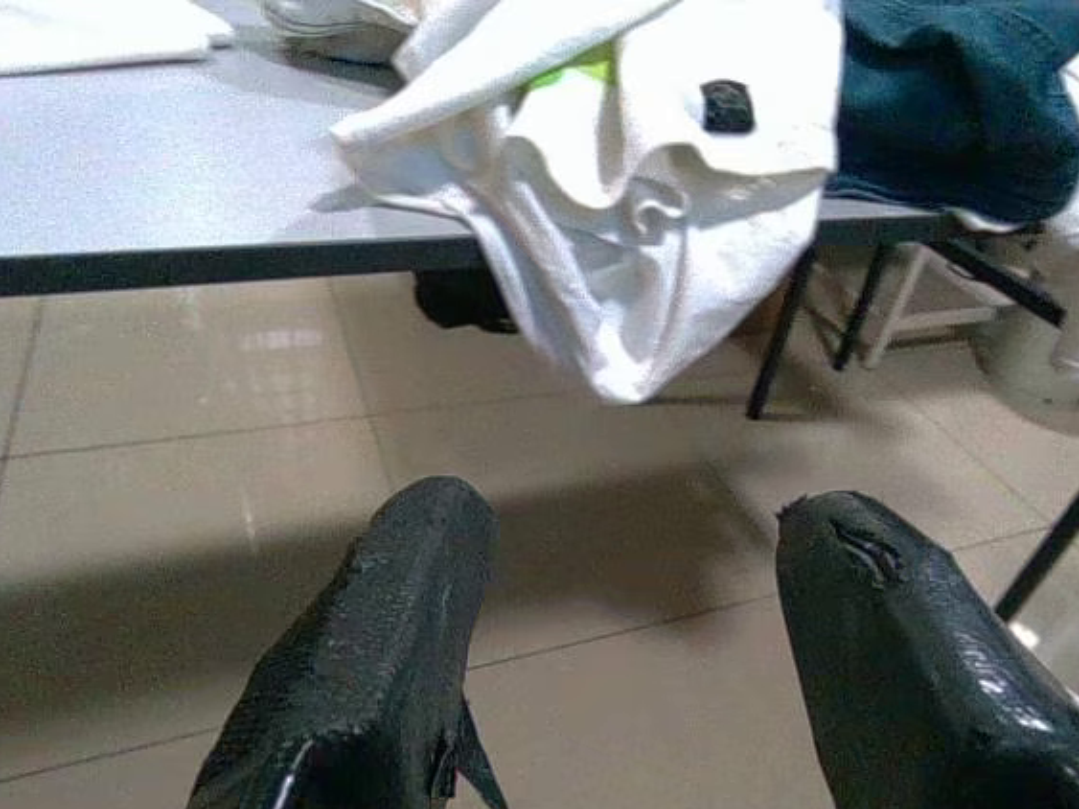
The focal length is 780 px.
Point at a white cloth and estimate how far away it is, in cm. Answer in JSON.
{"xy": [635, 229], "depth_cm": 33.7}
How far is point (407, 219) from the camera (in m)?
0.33
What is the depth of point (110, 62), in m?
0.43
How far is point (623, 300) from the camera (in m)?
0.36
